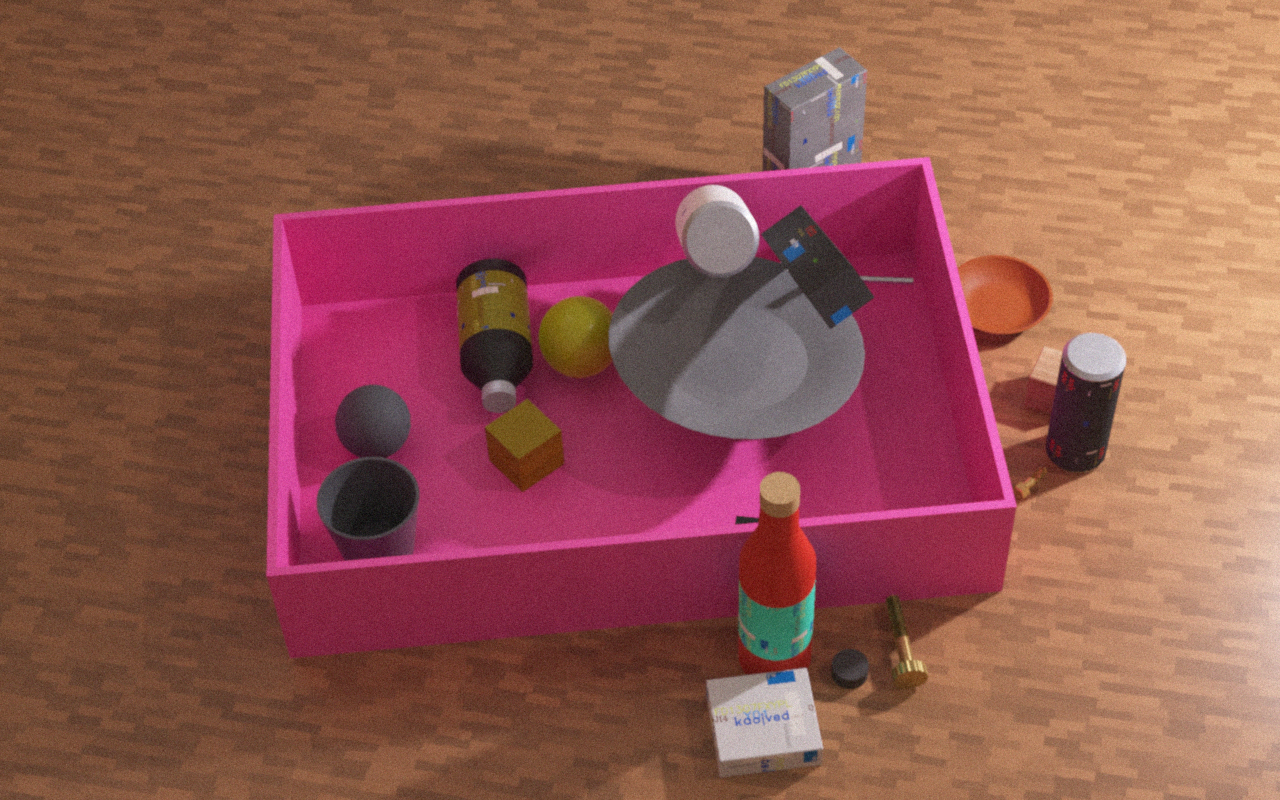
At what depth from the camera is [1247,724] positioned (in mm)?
1760

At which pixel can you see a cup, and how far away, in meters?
(370, 508), 1.895 meters

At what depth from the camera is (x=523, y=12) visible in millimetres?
2335

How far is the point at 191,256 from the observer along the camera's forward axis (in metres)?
2.12

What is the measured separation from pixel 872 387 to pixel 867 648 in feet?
0.91

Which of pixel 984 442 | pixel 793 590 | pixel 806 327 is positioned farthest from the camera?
pixel 806 327

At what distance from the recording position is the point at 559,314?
1964 mm

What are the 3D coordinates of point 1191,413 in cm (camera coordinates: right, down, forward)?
(49.4, 1.2, 196.3)

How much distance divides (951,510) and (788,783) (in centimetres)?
25.3

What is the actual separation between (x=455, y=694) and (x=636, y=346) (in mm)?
345

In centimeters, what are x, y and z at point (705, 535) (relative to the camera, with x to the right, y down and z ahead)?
(5.2, 10.8, 174.7)

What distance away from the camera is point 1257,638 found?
181.1 cm

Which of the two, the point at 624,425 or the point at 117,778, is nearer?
the point at 117,778

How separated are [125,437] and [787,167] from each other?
25.67 inches

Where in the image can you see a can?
(716, 231)

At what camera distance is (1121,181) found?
7.050ft

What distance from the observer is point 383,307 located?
2.07 metres

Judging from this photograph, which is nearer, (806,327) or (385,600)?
(385,600)

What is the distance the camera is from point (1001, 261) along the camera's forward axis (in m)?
2.06
